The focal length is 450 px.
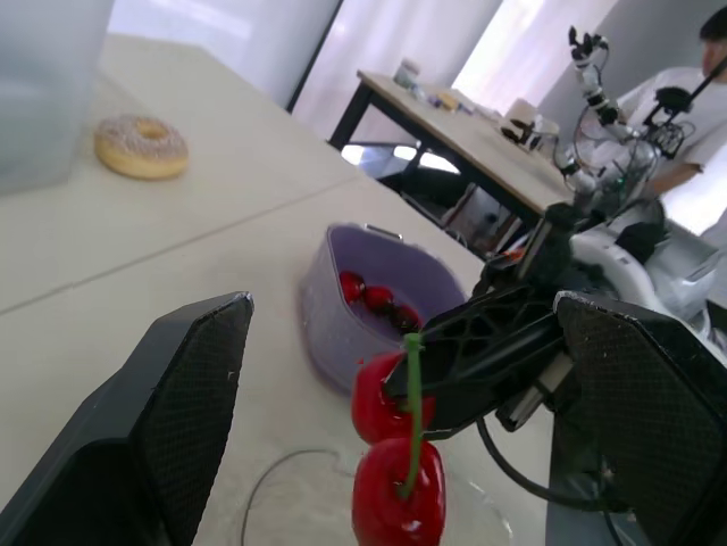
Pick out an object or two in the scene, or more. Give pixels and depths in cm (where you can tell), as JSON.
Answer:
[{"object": "stem", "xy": [414, 398]}, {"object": "person", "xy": [673, 93]}, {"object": "purple colander", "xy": [328, 303], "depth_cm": 33.1}]

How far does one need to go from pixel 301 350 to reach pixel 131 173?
23.2 cm

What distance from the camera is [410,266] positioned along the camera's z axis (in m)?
0.453

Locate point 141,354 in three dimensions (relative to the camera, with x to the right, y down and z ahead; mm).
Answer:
(-34, 12, 67)

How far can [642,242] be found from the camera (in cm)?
17.7

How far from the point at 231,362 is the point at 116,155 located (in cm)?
39.4

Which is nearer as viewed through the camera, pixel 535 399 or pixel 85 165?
pixel 535 399

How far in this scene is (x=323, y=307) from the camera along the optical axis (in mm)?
338

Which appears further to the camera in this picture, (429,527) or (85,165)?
(85,165)

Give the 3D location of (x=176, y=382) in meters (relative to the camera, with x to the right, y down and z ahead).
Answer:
(-0.027, 0.016, 0.064)

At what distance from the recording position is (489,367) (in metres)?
0.122

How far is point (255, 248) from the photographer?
1.429 feet

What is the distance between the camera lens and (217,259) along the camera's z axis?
39.8cm

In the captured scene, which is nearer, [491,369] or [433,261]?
[491,369]

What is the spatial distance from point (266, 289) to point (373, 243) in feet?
0.358

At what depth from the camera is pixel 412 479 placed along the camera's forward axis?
100 millimetres

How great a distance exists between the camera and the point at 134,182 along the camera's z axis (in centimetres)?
41.6

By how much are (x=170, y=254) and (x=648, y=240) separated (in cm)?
34.0
